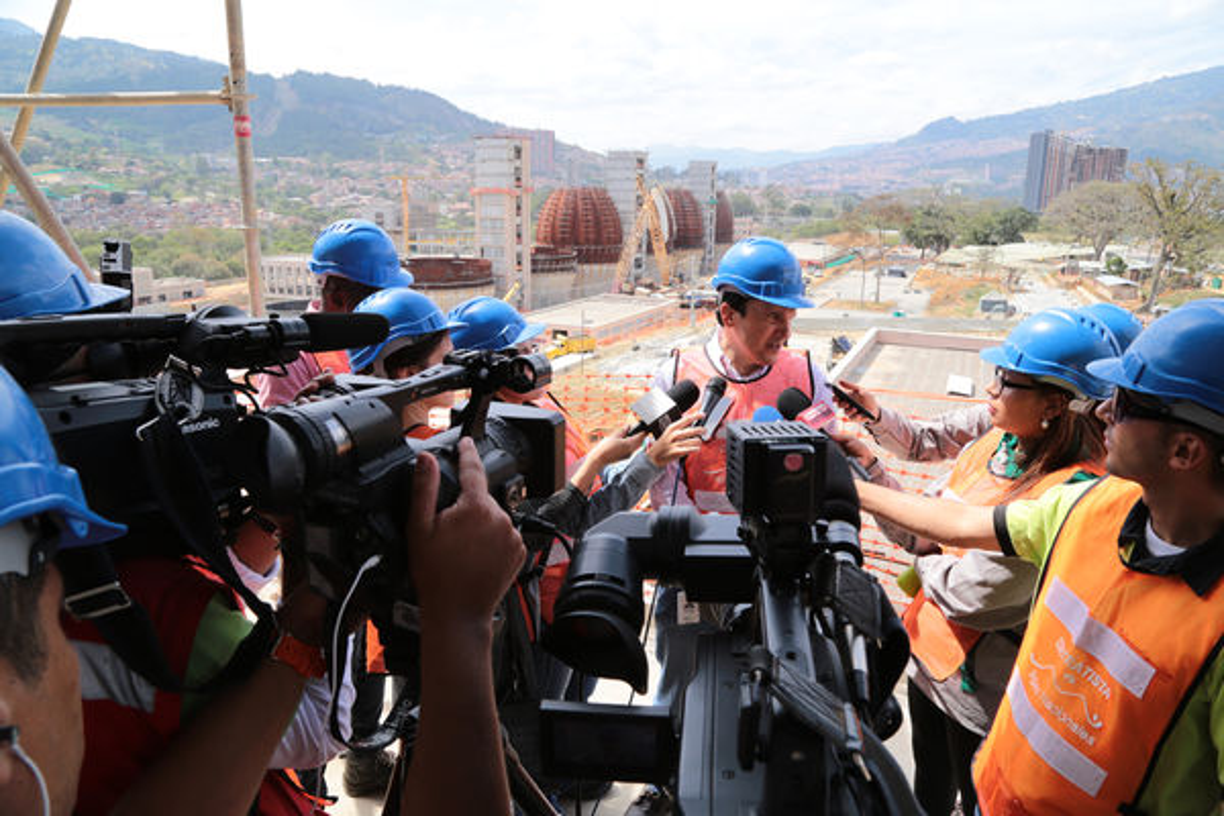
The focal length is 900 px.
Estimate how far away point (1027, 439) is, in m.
1.93
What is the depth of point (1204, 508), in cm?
137.5
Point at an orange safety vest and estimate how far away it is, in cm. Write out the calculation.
Pixel: (982, 492)
Endpoints: (925, 666), (1002, 431)
Apparent span = √((1002 − 925)² + (666 − 431)²) = 247 px
Physical span ≈ 52.6 cm
Depth = focal length × physical span / apparent span = 900 × 52.6 / 247 = 191.7 cm
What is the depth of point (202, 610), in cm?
106.3
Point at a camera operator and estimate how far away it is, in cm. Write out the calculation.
Pixel: (341, 292)
Endpoints: (280, 404), (376, 225)
Apparent span = √((376 − 280)² + (404 − 225)²) = 203 px
Physical span ≈ 59.7 cm
Depth = focal length × physical span / apparent span = 900 × 59.7 / 203 = 264.7 cm
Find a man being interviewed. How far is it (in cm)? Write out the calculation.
Pixel: (741, 364)
Endpoints: (692, 502), (782, 243)
Apparent span = √((782 − 692)² + (502 − 243)²) = 274 px
Physical span ≈ 72.4 cm
Depth = focal length × physical span / apparent span = 900 × 72.4 / 274 = 237.8 cm
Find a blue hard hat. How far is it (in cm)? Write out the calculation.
Pixel: (1057, 351)
Endpoints: (982, 349), (1112, 355)
Apparent span = √((1112 − 982)² + (355 − 349)²) = 130 px
Physical span ≈ 28.0 cm
Depth = focal length × physical span / apparent span = 900 × 28.0 / 130 = 193.8 cm
